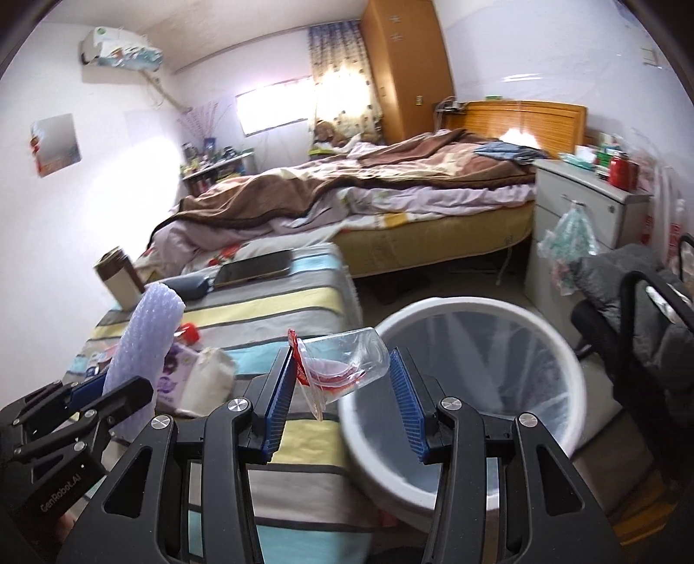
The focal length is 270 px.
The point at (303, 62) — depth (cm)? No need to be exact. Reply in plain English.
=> The distance from the camera to the point at (303, 62) is 204 centimeters.
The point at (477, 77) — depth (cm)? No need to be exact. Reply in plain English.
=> The distance from the camera to the point at (477, 77) is 129 centimeters.
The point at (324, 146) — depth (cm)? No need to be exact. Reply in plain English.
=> The distance from the camera to the point at (324, 146) is 243 centimeters.
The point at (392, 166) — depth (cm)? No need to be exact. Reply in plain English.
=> The distance from the camera to the point at (392, 166) is 135 centimeters.
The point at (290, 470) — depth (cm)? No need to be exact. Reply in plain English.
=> The distance from the camera to the point at (290, 470) is 18 centimeters.
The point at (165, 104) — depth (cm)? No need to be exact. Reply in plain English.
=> The distance from the camera to the point at (165, 104) is 182 centimeters.
